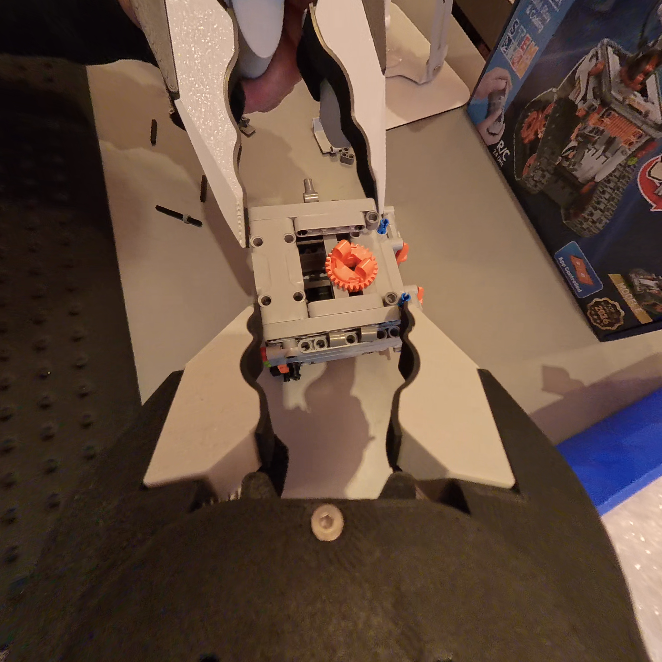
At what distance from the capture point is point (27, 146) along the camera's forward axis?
0.832ft

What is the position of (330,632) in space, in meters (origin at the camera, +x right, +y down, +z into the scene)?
(0.000, 0.041, 0.038)

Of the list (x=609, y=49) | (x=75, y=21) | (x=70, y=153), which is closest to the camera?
(x=75, y=21)

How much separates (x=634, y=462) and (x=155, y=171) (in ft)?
1.426

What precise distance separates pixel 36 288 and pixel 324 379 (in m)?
0.236

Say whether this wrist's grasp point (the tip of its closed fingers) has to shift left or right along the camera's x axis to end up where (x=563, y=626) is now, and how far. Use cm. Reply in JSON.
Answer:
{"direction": "right", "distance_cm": 3.2}

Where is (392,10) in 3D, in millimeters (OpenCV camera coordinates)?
(87, -454, 394)

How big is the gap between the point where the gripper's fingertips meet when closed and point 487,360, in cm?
17.8

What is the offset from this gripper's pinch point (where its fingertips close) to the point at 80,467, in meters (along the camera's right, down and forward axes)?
(-0.166, 0.105, 0.031)

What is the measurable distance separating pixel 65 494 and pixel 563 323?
0.424m

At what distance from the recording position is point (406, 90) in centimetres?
34.9

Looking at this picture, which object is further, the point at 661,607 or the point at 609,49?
the point at 609,49

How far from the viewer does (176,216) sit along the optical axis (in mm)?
266

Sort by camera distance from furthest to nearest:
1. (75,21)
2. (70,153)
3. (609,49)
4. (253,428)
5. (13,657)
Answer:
(70,153) > (609,49) > (75,21) > (253,428) > (13,657)

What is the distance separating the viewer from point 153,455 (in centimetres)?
6.4

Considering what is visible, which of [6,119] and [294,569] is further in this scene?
[6,119]

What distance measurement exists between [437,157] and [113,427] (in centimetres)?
40.6

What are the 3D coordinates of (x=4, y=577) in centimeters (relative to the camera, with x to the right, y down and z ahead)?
(-19.1, 14.5, 16.3)

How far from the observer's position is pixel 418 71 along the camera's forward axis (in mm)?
354

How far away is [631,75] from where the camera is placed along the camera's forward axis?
19.8cm

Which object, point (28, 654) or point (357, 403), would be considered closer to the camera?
point (28, 654)

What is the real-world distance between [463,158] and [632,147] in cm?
15.3

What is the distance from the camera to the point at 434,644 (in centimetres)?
3.7

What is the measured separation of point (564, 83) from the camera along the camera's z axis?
0.239 m

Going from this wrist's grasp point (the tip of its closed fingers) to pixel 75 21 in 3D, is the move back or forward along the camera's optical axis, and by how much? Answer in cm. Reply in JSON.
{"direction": "forward", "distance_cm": 3.0}

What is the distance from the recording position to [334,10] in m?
0.125

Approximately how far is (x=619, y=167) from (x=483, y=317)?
148mm
